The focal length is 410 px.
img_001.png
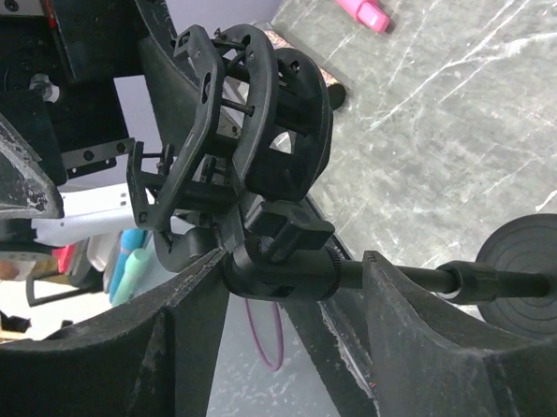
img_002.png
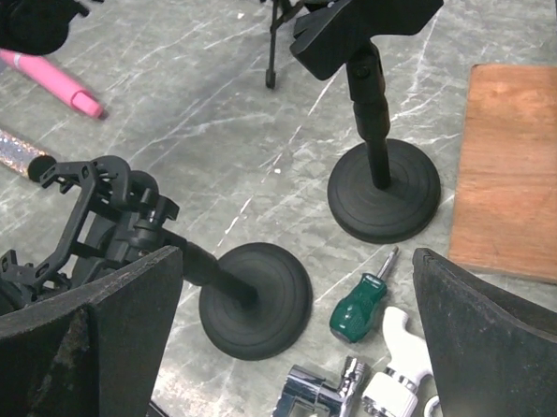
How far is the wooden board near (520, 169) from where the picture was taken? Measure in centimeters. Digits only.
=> 35.4
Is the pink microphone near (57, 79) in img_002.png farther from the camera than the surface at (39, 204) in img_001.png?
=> Yes.
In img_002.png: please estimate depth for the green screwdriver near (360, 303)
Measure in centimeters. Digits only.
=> 33.5
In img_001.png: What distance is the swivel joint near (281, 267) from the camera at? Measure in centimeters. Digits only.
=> 13.8
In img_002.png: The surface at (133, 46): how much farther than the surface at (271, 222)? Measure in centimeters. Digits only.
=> 17.6
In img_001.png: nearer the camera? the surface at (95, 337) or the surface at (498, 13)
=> surface at (95, 337)
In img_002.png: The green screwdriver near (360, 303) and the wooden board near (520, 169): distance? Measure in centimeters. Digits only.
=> 19.2
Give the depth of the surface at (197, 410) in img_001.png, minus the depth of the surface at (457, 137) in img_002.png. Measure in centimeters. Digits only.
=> -29.0
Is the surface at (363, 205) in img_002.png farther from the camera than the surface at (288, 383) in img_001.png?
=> No.
